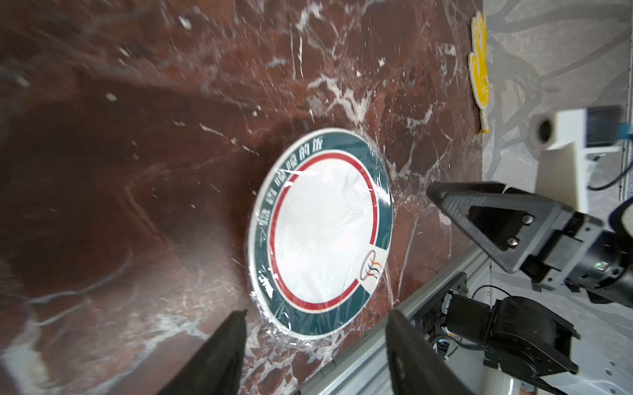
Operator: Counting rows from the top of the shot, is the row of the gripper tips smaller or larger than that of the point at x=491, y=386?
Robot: smaller
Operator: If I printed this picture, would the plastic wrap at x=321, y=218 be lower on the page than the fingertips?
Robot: no
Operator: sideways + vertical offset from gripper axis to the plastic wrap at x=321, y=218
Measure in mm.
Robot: 7 to the right, 28 down
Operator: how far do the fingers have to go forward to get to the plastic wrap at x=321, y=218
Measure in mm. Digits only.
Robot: 122
